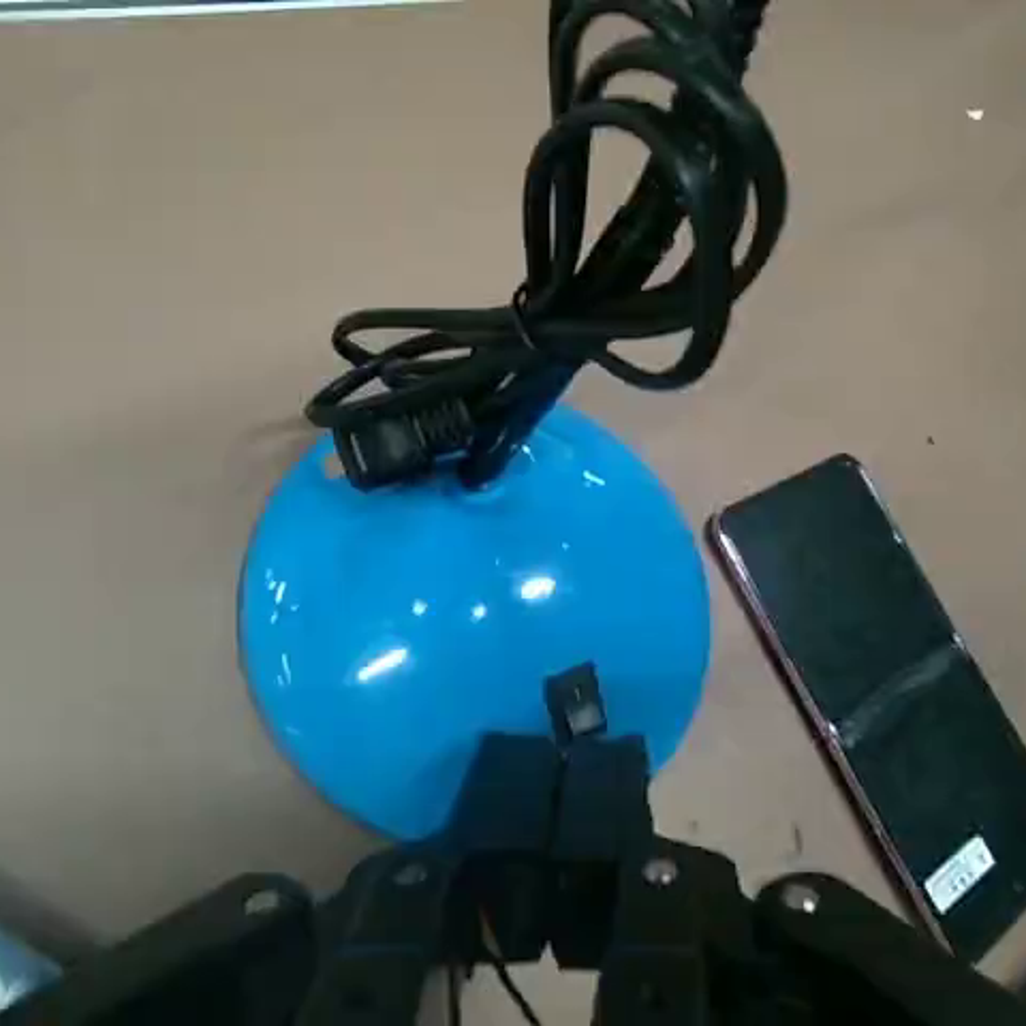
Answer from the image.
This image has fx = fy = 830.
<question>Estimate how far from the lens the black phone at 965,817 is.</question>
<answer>The depth is 28.2 centimetres.</answer>
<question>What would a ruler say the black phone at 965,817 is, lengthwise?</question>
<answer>16.8 centimetres end to end.</answer>
